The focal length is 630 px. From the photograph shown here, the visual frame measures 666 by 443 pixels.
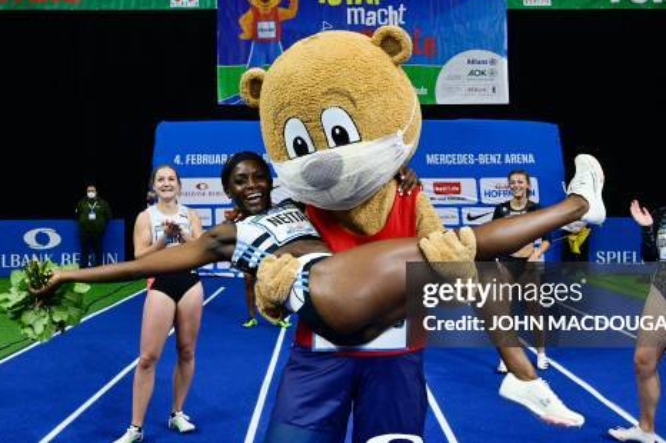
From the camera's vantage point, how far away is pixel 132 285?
38.6 ft

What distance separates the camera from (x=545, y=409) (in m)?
1.82

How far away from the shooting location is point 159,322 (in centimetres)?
396

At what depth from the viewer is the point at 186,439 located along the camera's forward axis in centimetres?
427

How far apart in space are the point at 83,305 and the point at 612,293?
9611mm

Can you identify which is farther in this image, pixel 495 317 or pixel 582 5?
pixel 582 5

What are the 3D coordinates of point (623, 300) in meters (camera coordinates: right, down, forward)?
(4.39, 1.20, 9.52)

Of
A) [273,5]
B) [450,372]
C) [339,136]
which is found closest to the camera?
[339,136]

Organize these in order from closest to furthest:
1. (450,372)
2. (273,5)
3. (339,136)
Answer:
1. (339,136)
2. (450,372)
3. (273,5)

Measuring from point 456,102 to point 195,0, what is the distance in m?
5.02

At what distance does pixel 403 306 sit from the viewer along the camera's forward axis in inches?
71.2

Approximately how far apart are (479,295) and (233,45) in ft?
32.9

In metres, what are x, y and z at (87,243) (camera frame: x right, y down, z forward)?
(-4.72, 0.42, 12.01)

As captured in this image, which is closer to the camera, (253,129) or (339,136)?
(339,136)

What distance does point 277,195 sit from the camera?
33.0 ft

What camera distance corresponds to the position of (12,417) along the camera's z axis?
15.3 feet

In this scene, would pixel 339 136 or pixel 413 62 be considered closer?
pixel 339 136

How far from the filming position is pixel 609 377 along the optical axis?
5.78 m

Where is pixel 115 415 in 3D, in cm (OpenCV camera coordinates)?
(-165, 147, 476)

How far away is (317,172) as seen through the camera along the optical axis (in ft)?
6.11

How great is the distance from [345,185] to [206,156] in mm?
9433

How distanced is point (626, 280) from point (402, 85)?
36.8ft

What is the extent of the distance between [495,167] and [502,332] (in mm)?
9435
